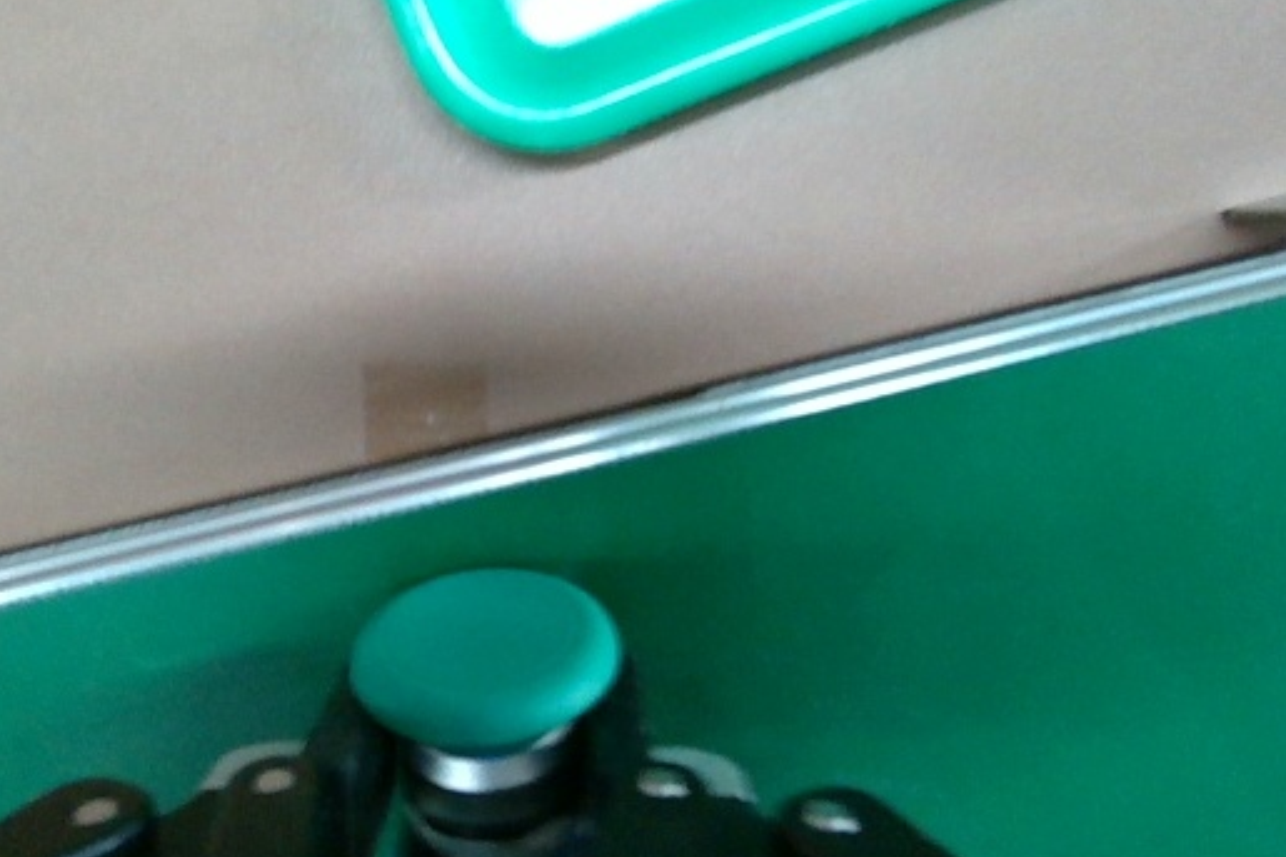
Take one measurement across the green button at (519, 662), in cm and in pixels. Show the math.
True size ≈ 3.9 cm
Endpoints: (353, 662), (620, 662)
Size in pixels = 620 - 353 = 267 px
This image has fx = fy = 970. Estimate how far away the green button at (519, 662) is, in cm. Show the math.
Distance from the camera = focal length · true size / size in pixels = 970 · 3.9 / 267 = 14.2 cm
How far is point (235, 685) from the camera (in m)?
0.167
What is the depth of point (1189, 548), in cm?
15.8
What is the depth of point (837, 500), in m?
0.159
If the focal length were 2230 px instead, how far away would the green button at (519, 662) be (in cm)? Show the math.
Distance from the camera = focal length · true size / size in pixels = 2230 · 3.9 / 267 = 32.6 cm
